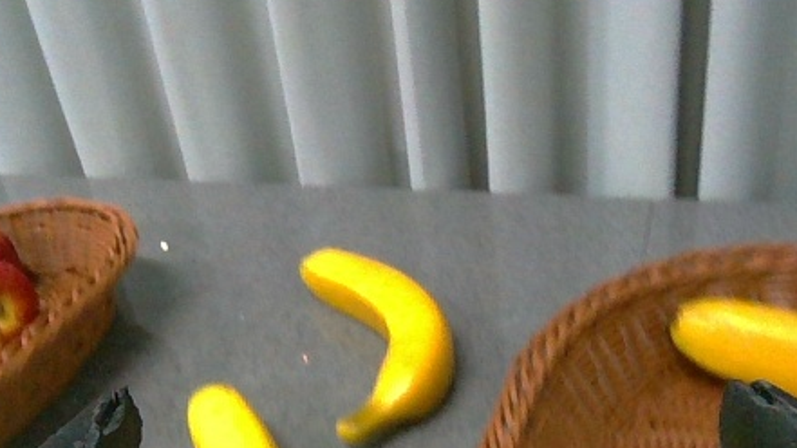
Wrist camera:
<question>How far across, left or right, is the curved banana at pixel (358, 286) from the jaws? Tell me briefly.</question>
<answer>3mm left, more or less.</answer>
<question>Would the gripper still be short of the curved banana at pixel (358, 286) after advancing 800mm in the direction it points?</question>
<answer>no</answer>
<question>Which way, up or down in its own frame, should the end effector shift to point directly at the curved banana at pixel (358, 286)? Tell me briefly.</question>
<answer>It's down in the gripper's frame.</answer>
